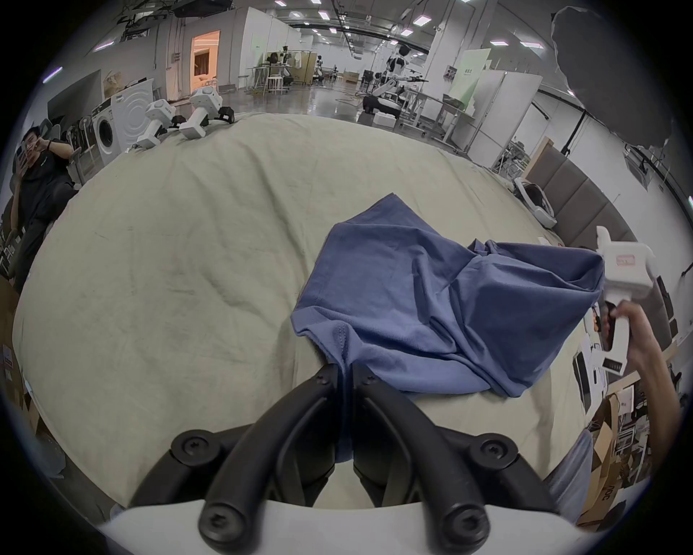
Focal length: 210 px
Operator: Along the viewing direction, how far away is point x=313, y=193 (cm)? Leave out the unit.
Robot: 33.0
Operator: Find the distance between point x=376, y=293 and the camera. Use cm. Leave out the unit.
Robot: 22.5
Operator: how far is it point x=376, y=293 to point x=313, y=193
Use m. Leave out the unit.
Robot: 0.214
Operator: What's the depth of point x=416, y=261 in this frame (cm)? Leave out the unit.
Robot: 26.3
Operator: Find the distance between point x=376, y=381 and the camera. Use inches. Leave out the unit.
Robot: 3.4
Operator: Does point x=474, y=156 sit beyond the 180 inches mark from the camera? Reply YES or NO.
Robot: NO
